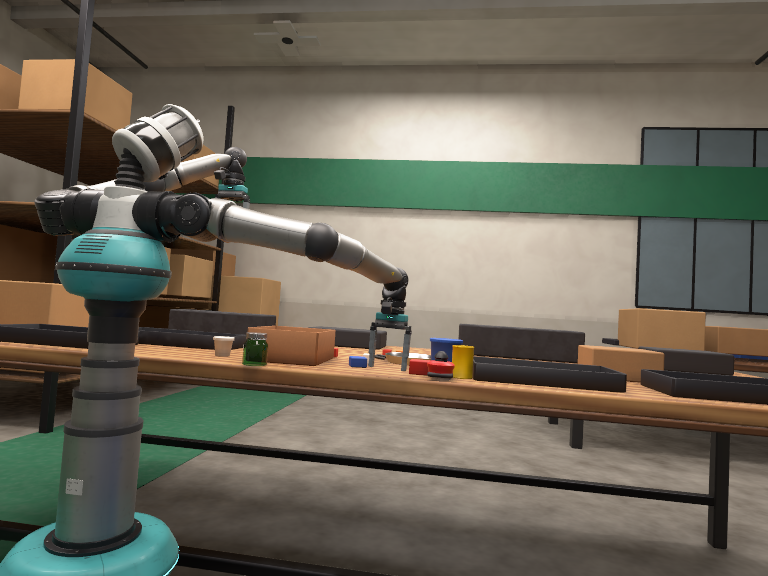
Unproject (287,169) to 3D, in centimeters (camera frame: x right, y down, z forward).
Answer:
(-124.0, -152.2, 618.8)

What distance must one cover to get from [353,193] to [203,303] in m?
2.236

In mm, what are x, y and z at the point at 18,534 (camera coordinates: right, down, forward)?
(-1111, 749, 1464)

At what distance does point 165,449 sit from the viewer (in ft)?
9.900

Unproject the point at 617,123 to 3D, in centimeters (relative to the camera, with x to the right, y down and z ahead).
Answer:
(278.0, -195.8, 573.6)

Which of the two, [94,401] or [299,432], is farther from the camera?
[299,432]

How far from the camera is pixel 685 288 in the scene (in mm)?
5500

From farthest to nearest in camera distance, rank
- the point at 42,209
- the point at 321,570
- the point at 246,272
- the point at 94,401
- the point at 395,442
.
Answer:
1. the point at 246,272
2. the point at 395,442
3. the point at 321,570
4. the point at 42,209
5. the point at 94,401

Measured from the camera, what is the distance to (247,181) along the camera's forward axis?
6.253m

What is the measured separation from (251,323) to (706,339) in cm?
381.9

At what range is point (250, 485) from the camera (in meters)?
2.528

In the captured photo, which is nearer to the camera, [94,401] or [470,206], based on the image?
[94,401]

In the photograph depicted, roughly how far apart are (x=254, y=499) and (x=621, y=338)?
129.19 inches

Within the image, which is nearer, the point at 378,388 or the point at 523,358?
the point at 378,388

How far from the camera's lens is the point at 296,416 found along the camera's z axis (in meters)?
4.177

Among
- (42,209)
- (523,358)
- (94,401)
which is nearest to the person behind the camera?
(94,401)

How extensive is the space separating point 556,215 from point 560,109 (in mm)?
1297

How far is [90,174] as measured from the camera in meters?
4.986

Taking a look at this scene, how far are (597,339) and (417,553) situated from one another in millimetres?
4383

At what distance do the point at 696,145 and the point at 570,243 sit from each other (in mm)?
1796

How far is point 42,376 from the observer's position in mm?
3365

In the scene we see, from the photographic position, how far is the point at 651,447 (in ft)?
12.760

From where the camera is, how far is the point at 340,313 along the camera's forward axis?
19.773 ft
